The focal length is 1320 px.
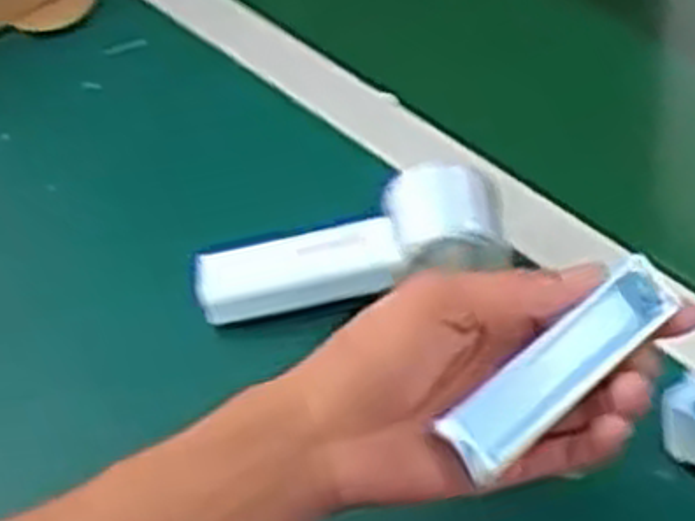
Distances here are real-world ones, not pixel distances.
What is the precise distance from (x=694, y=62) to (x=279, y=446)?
1.176 metres

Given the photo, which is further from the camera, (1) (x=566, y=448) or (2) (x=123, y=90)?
(2) (x=123, y=90)

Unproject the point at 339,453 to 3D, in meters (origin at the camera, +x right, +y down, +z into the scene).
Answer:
(-0.003, 0.072, 0.488)

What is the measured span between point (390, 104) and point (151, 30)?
0.581 feet

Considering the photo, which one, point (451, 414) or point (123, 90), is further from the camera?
point (123, 90)

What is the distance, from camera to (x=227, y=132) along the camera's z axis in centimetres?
81.3

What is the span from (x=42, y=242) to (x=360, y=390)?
1.091 ft

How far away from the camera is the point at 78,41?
0.887 metres

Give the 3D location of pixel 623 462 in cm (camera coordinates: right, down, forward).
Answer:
(12.3, 9.0, 57.3)

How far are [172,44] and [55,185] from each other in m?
0.149

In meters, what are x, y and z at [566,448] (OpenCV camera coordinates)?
(0.085, 0.073, 0.505)

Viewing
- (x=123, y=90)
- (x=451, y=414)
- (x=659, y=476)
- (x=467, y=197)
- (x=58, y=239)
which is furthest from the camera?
(x=123, y=90)

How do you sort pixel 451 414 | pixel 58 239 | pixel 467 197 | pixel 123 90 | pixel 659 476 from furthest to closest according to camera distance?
pixel 123 90, pixel 58 239, pixel 467 197, pixel 659 476, pixel 451 414

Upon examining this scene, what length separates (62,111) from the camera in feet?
2.792

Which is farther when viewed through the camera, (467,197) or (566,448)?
(467,197)

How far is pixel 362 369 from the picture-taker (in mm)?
485

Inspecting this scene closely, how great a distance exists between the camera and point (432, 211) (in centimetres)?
62.9

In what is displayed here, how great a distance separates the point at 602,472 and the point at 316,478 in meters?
0.153

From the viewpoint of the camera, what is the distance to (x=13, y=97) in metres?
0.869

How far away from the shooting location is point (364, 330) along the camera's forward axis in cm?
48.8

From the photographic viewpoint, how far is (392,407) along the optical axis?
49.4 centimetres

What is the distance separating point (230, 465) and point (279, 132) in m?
0.347

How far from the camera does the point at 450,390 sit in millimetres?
500
